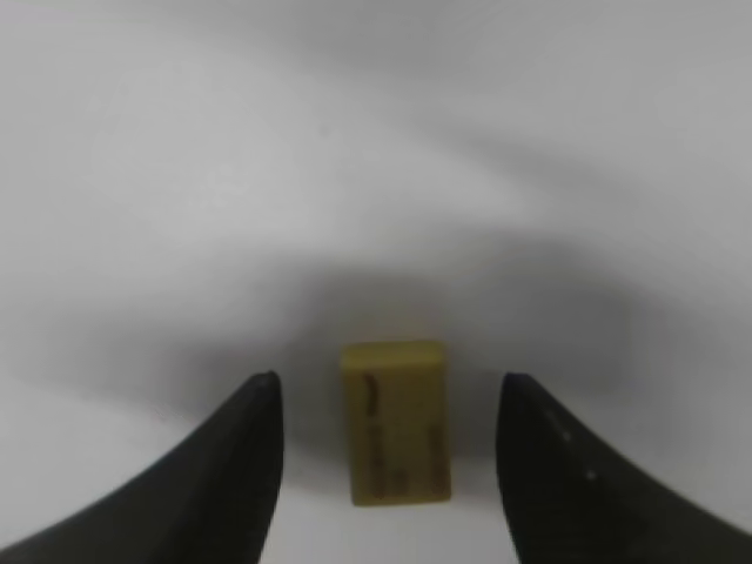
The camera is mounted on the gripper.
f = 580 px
length the yellow eraser please
[centimeters]
Maybe 3.3 centimeters.
For a 4 centimeters opening, is the yellow eraser narrow enough?
Yes
Distance of the yellow eraser from the lens? [centimeters]
It's 11.7 centimeters away.
